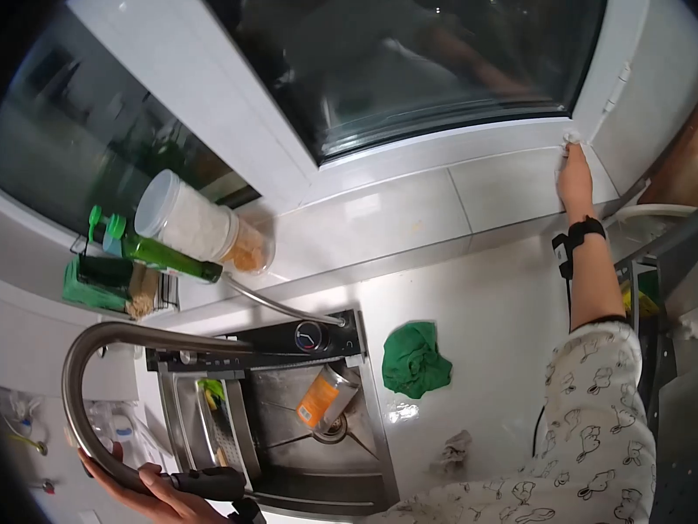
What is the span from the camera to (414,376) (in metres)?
0.396

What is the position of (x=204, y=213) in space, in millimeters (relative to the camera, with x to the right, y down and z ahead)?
(-189, -63, 308)

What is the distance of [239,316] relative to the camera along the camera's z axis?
1.686 feet

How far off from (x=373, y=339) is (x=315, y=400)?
239 mm

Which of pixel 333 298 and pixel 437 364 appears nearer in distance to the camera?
pixel 437 364

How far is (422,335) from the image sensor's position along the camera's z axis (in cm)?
41.5

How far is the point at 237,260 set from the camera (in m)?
0.418

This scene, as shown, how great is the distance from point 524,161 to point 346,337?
1.429 ft

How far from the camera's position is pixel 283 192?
1.385ft

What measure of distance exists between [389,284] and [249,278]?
0.254m

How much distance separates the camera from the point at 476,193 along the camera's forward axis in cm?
39.1

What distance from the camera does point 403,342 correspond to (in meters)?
0.421

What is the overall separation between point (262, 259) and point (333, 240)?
0.133 metres

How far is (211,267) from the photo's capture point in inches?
18.07

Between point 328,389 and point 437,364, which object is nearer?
point 437,364

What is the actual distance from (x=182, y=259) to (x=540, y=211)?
618 millimetres

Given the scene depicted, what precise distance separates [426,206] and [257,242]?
28.5 centimetres

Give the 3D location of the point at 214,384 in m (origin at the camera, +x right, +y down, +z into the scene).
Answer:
(-0.411, 0.358, 0.669)

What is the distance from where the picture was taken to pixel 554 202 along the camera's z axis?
13.87 inches

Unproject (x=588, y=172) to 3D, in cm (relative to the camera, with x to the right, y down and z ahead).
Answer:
(37.4, -14.9, 27.8)
